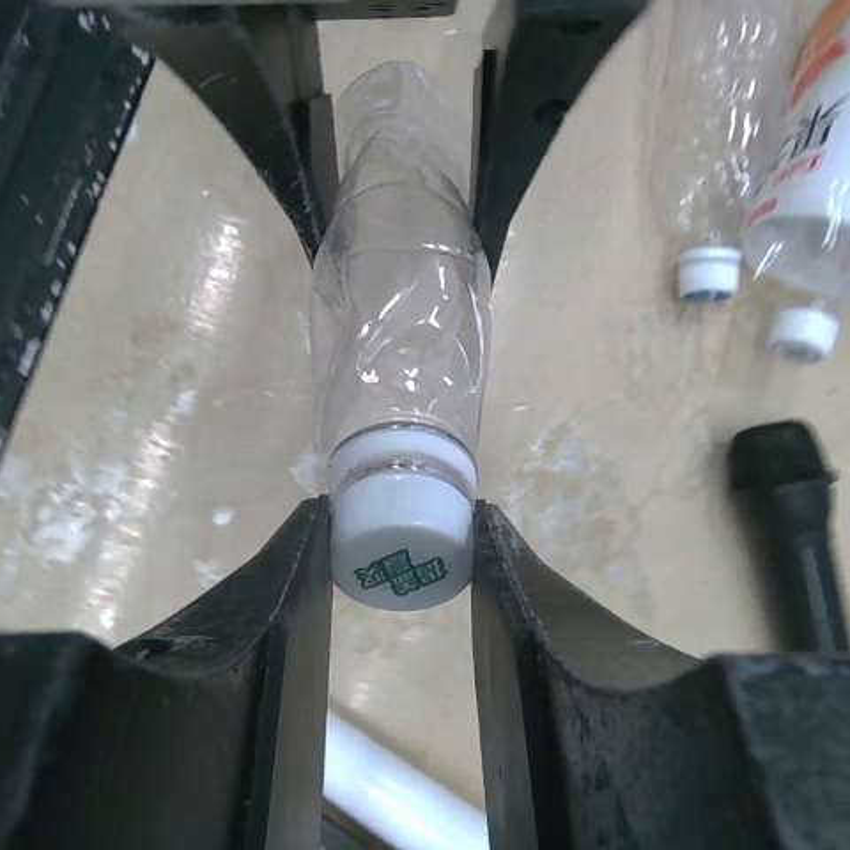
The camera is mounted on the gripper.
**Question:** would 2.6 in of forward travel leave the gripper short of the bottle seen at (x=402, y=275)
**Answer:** nope

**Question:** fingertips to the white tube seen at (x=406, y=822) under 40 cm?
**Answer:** yep

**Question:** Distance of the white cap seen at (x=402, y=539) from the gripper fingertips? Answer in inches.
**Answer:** 0.7

